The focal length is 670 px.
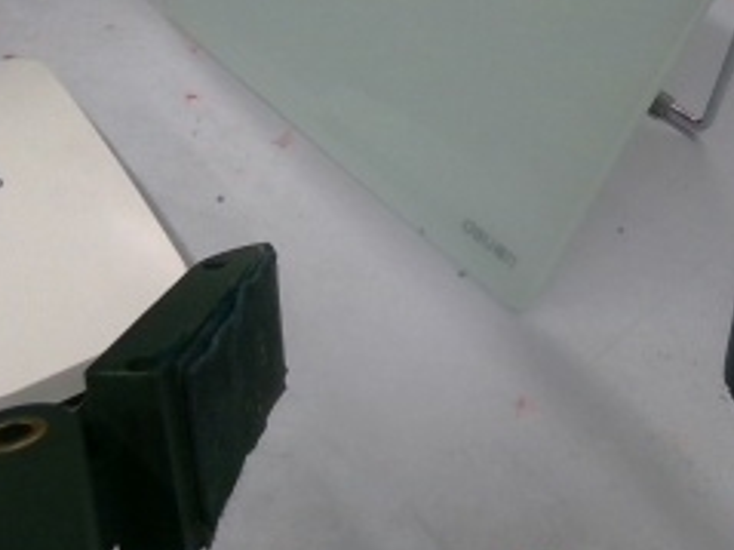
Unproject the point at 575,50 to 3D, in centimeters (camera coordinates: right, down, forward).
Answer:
(5.6, -6.0, 17.2)

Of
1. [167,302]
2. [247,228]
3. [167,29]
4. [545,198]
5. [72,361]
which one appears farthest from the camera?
[167,29]

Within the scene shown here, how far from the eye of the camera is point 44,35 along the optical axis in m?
0.29

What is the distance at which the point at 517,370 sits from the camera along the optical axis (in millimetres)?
190

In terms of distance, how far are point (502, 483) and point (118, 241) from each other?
11.7 cm

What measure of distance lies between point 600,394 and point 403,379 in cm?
5.7

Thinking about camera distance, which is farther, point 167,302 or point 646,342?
point 646,342

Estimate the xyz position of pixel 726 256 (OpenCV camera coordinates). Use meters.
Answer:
(0.128, -0.007, 0.224)

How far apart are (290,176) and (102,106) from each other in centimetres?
7.8

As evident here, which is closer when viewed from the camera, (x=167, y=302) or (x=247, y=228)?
(x=167, y=302)

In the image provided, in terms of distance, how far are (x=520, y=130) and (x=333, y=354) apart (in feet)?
0.28

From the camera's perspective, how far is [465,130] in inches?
7.97

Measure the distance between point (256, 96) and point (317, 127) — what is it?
0.04 metres

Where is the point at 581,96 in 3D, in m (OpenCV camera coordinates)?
(0.058, -0.048, 0.174)

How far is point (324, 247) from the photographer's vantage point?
219 millimetres

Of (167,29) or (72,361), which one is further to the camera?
(167,29)

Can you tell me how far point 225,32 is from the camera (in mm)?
276

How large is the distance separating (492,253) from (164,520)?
5.82 inches

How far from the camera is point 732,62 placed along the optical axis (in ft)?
0.77

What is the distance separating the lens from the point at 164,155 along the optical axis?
0.24m

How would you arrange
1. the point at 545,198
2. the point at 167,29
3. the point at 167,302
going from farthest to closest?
the point at 167,29 > the point at 545,198 > the point at 167,302

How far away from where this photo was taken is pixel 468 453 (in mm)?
173

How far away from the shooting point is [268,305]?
3.83 inches
